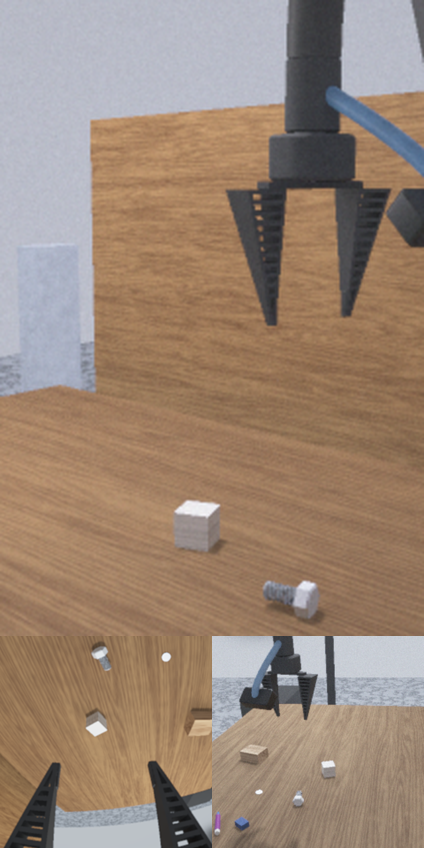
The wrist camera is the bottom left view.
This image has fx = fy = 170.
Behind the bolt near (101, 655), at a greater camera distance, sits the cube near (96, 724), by eleven centimetres.
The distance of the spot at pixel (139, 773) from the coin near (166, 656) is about forty-five centimetres.
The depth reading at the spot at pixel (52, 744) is forty-nine centimetres.
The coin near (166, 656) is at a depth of thirty-one centimetres.
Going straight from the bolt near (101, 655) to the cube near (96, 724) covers sixteen centimetres.
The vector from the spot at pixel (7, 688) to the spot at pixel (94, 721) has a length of twenty-two centimetres.
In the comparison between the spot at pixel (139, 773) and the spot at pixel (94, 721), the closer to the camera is the spot at pixel (94, 721).
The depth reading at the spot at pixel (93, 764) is fifty-eight centimetres.
